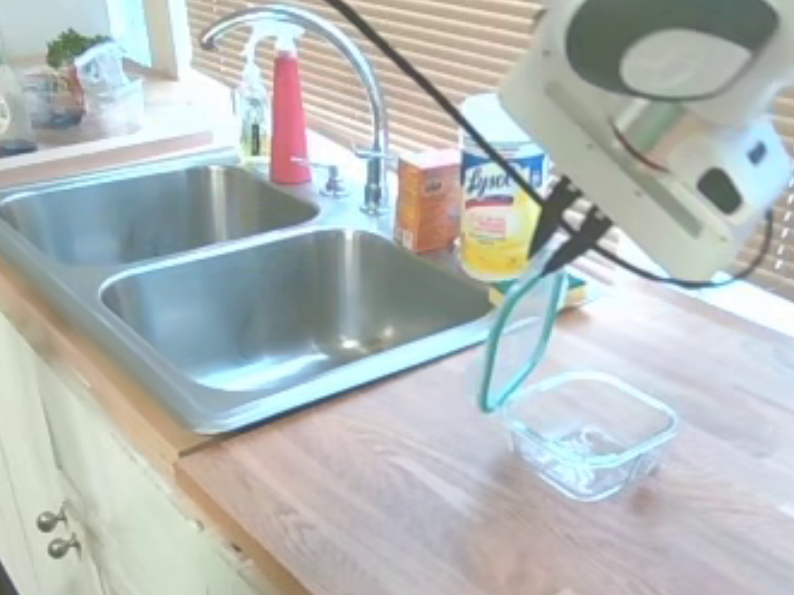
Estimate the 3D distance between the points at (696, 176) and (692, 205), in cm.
3.6
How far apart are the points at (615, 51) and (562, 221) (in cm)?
24.1
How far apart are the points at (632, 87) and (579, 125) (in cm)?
15.2
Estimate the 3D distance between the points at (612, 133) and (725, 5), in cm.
17.5
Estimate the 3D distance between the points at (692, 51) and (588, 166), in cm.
18.3
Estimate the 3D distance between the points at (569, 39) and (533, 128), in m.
0.188
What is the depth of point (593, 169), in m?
0.638
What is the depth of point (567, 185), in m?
0.670
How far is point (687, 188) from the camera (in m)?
0.588
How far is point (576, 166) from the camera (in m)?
0.646
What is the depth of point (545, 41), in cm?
60.6
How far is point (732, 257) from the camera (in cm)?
60.2
